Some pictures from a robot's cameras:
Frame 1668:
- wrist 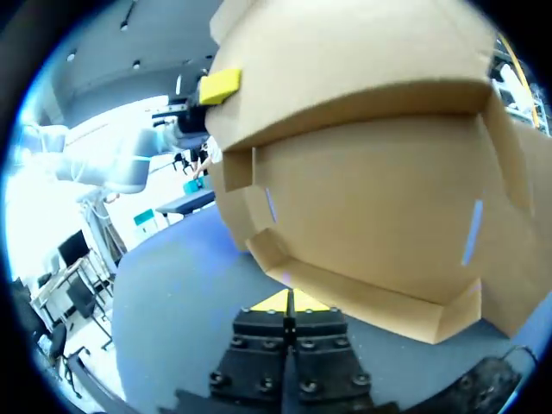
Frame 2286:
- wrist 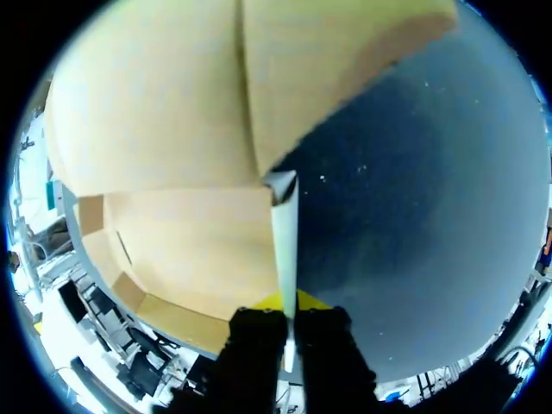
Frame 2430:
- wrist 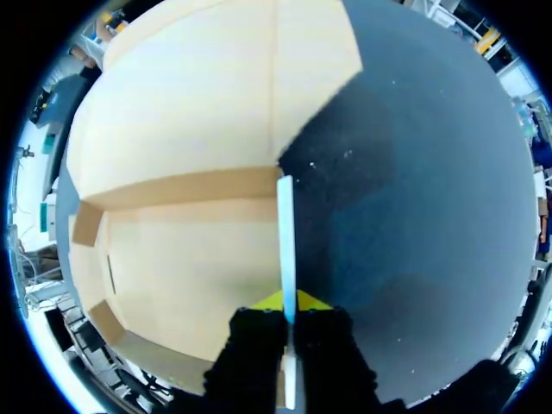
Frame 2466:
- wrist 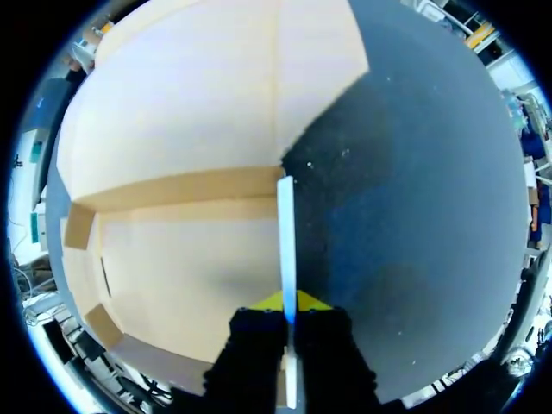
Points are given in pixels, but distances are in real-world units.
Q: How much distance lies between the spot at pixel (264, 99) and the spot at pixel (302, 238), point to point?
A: roughly 95 mm
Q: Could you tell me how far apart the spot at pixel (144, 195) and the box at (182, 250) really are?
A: roughly 55 mm
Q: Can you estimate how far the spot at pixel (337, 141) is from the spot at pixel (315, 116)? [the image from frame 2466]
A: roughly 21 mm
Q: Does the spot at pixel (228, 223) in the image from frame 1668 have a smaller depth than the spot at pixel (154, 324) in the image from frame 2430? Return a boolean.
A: false
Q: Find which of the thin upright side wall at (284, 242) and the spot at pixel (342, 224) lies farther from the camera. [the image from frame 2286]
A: the spot at pixel (342, 224)
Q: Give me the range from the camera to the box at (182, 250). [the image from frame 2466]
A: roughly 106 mm
